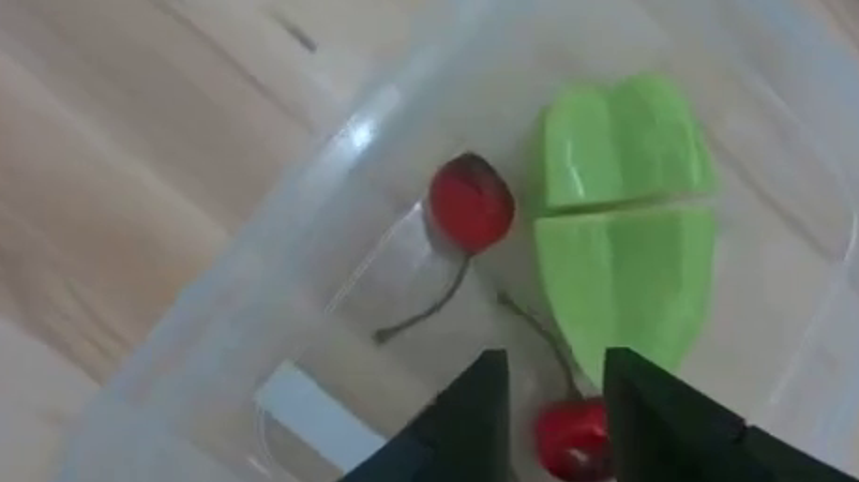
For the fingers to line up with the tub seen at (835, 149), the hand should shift 0.105 m right.
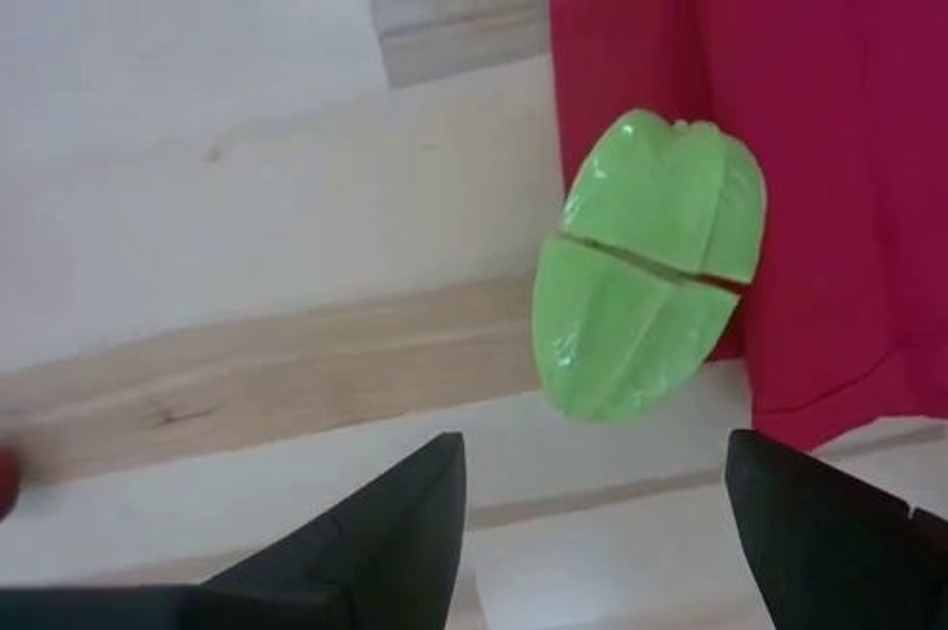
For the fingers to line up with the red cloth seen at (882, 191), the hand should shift 0.074 m right.
